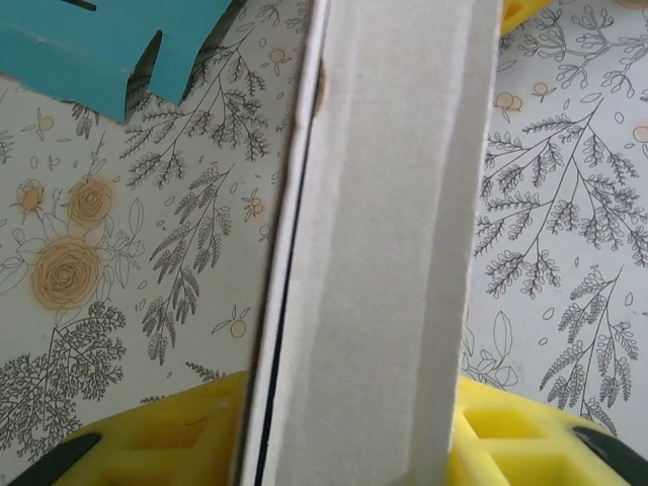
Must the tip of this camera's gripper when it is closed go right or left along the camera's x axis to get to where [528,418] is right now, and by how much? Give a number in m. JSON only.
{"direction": "right", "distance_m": 0.032}

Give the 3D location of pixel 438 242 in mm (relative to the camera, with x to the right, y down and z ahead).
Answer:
(17, 0, 62)

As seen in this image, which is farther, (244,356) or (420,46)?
(244,356)

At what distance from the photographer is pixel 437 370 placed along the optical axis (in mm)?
60

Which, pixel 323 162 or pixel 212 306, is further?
pixel 212 306

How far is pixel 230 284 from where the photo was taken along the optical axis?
0.20 meters

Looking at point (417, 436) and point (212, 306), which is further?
point (212, 306)

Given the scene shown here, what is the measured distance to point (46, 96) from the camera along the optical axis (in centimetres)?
24.6

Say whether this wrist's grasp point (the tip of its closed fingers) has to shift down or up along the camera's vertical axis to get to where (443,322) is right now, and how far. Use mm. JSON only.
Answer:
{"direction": "up", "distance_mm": 22}

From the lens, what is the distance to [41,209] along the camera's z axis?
226 millimetres

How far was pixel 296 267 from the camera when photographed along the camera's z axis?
0.06 meters

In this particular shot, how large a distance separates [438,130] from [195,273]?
0.17 m

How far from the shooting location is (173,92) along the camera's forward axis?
9.13 inches

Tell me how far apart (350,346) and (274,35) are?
230 mm

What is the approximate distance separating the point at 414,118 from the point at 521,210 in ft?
0.52

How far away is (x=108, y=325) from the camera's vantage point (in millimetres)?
205

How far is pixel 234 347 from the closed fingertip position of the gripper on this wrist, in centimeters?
11.3

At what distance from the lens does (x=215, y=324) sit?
0.20 metres

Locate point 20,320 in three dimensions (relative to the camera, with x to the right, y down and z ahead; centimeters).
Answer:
(-16.5, 4.1, 21.0)

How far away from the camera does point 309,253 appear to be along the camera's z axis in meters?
0.06

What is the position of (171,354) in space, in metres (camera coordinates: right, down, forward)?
(-0.078, 0.056, 0.197)

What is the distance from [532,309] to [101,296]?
0.22 m

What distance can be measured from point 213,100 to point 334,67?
0.19 m

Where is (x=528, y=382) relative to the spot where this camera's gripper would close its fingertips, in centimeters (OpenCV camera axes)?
(8.9, 2.9, 8.4)

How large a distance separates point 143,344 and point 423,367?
0.591 feet
